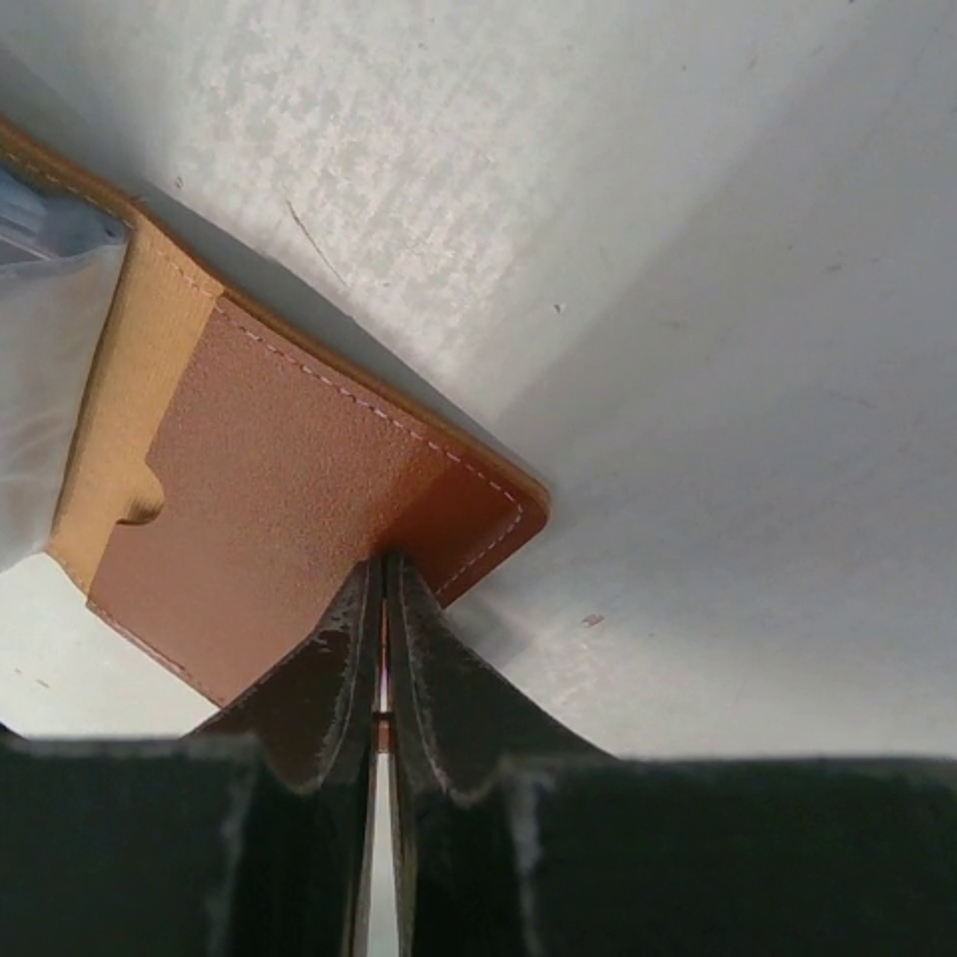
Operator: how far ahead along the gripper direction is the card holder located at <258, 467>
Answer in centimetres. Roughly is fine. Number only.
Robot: 1
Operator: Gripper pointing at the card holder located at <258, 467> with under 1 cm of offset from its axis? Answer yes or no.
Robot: No.
